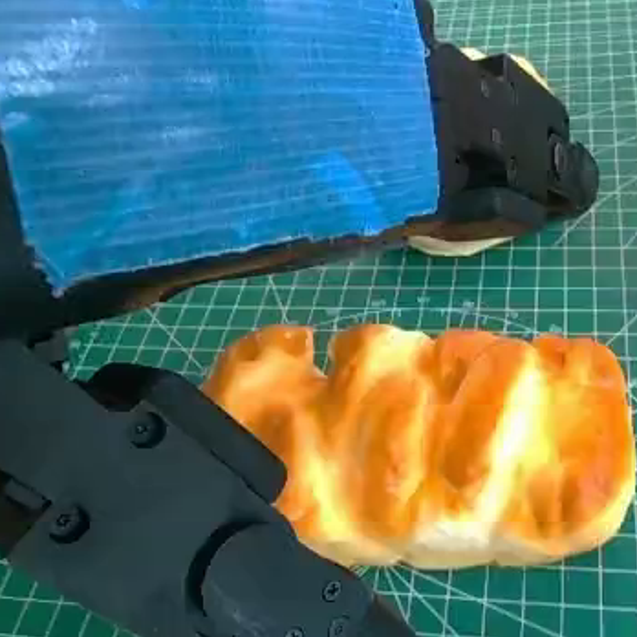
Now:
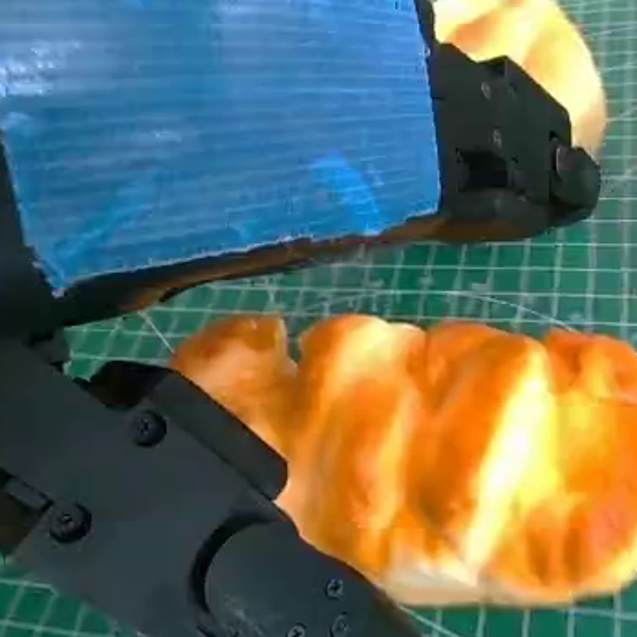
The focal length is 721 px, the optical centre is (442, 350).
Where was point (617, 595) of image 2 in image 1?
[600, 554]
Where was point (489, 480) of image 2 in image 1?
[497, 453]
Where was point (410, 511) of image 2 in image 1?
[434, 480]
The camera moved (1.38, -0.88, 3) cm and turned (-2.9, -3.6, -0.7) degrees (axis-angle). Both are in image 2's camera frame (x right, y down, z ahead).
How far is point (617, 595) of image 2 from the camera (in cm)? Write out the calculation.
In image 1: (600, 554)
Lens distortion: small
Corrected for the turn = (600, 554) rotated by (2.9, 3.6, 0.7) degrees = (643, 520)
Shift in y = 520 - 595 = -75 px
Pixels from centre = 520 - 350 = 170 px
Depth = (focal length × move down - pixels from centre × move ahead) / shift = (721 × (-0.88) - 170 × 3) / (-75) = (-634.48 - 510) / (-75) = -1144.48 / (-75) = 15.3 cm
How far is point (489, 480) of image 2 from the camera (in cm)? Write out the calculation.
In image 1: (497, 453)
Lens distortion: small
Corrected for the turn = (497, 453) rotated by (2.9, 3.6, 0.7) degrees = (541, 417)
Shift in y = 417 - 480 = -63 px
Pixels from centre = 417 - 350 = 67 px
Depth = (focal length × move down - pixels from centre × move ahead) / shift = (721 × (-0.88) - 67 × 3) / (-63) = (-634.48 - 201) / (-63) = -835.48 / (-63) = 13.3 cm
